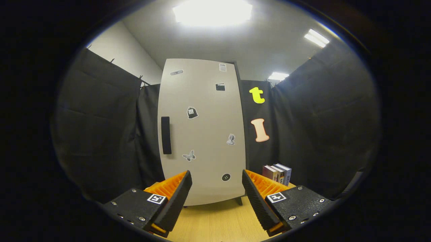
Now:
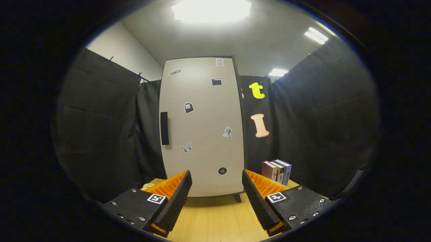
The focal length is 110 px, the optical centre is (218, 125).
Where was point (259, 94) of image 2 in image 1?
[259, 99]
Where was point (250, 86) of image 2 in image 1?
[250, 90]
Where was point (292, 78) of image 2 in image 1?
[292, 83]
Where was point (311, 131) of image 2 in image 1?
[311, 135]
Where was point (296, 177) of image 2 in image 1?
[296, 181]
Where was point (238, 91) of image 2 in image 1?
[240, 96]
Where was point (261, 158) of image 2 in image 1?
[261, 162]
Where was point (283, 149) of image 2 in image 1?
[283, 153]
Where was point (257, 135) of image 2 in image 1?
[257, 139]
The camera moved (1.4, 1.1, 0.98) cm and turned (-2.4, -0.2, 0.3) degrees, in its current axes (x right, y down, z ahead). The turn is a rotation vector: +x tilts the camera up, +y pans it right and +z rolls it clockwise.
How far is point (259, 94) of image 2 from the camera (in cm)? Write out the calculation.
Match in image 1: (259, 99)
Lens distortion: too large to triangulate
Depth by eye ≈ 171.8 cm
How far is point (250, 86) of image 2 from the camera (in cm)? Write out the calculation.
Match in image 1: (250, 90)
Lens distortion: too large to triangulate
Depth by eye ≈ 178.2 cm
